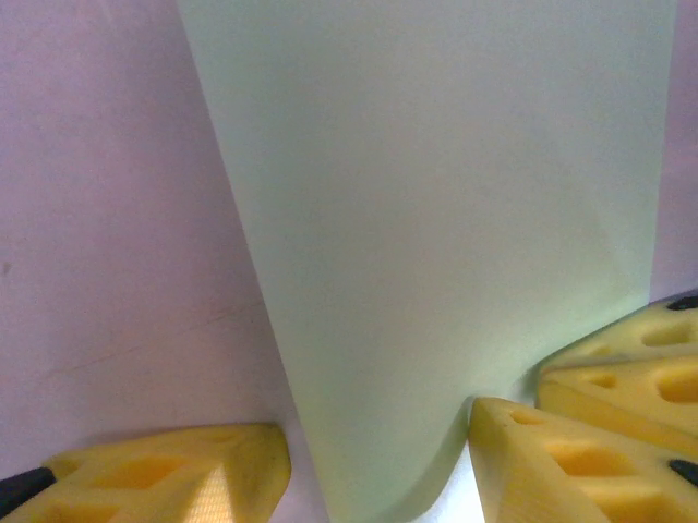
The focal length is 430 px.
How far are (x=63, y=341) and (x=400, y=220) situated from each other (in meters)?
0.058

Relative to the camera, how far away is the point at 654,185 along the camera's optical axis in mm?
89

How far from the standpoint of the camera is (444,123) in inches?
2.81

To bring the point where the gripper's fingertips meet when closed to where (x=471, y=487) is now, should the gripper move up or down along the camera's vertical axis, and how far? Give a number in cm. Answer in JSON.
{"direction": "down", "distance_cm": 2.2}

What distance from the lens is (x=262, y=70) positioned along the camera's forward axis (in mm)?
61

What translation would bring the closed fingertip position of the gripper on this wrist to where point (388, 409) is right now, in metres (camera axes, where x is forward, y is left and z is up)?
(-0.004, -0.007, 0.004)

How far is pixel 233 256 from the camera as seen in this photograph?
0.227 ft

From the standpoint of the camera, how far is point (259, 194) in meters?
0.067

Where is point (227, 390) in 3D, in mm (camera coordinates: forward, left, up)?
(77, 22, -23)

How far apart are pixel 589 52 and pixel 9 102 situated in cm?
8.9

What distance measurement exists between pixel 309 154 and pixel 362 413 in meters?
0.053

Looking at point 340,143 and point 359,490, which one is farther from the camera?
point 359,490

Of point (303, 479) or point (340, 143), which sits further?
point (303, 479)

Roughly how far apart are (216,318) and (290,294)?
13mm

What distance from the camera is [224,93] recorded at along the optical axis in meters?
0.061

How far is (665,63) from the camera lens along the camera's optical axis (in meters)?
0.080

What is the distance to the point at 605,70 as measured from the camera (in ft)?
0.251

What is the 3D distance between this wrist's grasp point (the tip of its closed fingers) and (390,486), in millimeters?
20

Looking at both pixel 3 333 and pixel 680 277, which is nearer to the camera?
pixel 3 333

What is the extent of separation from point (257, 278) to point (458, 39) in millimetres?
50

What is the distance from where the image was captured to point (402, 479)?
0.099 metres

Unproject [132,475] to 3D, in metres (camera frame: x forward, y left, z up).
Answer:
(0.067, 0.034, -0.034)

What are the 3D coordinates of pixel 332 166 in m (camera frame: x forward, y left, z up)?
(0.069, 0.003, 0.015)

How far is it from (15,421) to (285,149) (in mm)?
61

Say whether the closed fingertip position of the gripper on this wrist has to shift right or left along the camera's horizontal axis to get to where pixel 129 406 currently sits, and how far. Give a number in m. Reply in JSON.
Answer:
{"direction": "left", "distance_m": 0.039}
